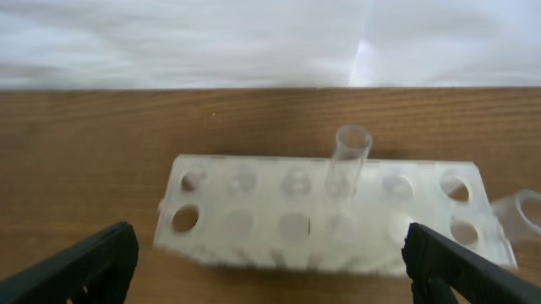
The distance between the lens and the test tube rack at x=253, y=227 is 6.1 inches.
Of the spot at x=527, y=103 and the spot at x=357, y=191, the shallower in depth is the spot at x=357, y=191.
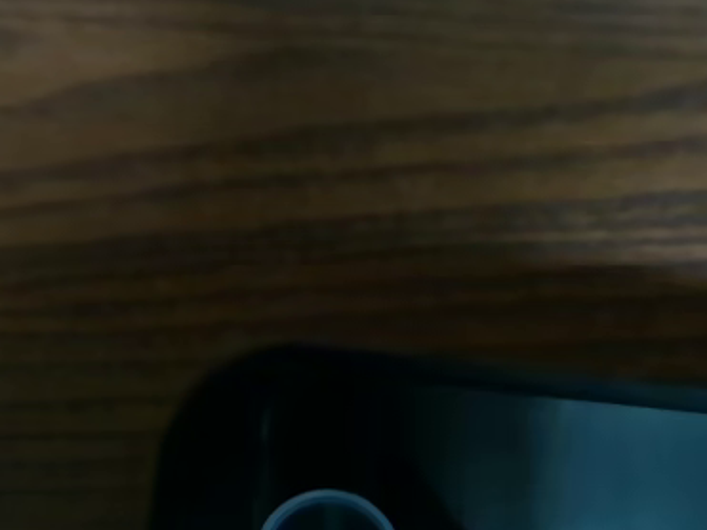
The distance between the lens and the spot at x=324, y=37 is 5.8 inches.
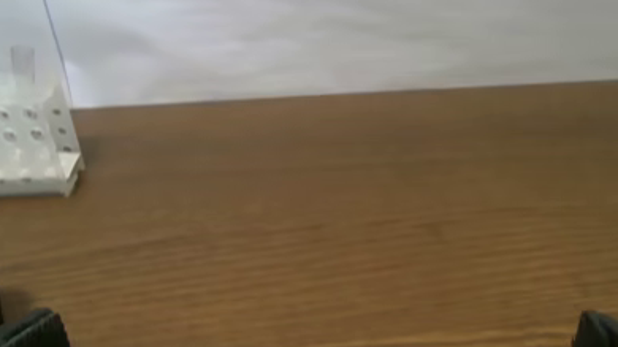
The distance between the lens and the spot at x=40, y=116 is 16.7 inches.
